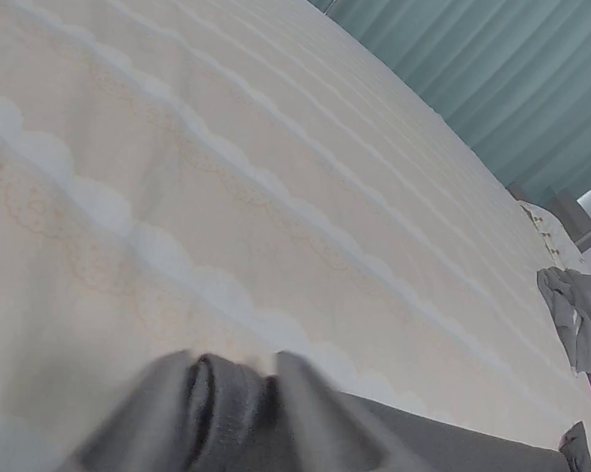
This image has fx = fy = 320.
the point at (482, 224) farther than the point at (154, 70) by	32.4 cm.
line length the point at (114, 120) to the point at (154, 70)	6.0 cm.
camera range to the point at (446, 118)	144.9 cm.
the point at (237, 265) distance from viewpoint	12.9 cm.
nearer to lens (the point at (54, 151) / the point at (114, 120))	The point at (54, 151).
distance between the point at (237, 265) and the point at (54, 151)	8.5 cm.
